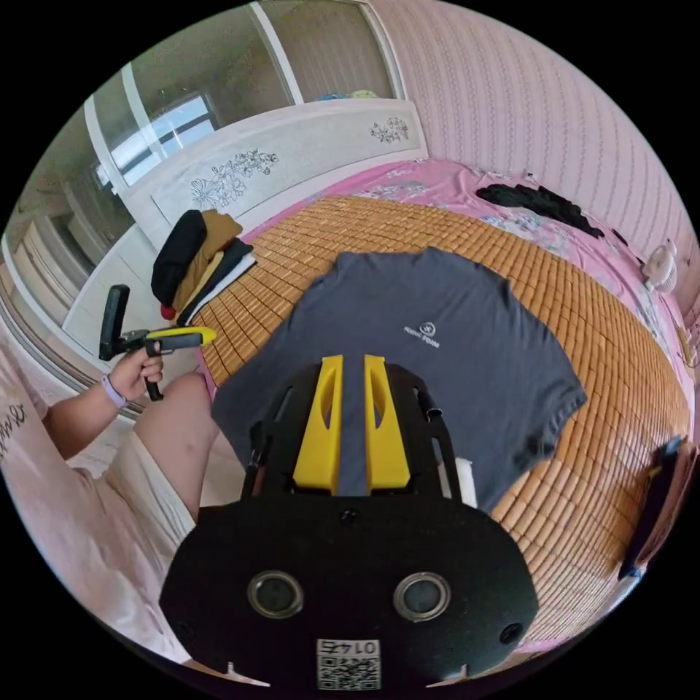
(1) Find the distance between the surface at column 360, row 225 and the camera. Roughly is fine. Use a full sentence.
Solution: Looking through the camera, the surface at column 360, row 225 is about 60 centimeters away.
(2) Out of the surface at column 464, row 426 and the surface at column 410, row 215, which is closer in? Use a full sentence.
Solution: In this photo, of the surface at column 464, row 426 and the surface at column 410, row 215, the one closer to the camera is the surface at column 464, row 426.
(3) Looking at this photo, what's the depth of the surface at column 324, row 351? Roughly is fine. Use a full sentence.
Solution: The distance from the camera to the surface at column 324, row 351 is 36 centimeters.
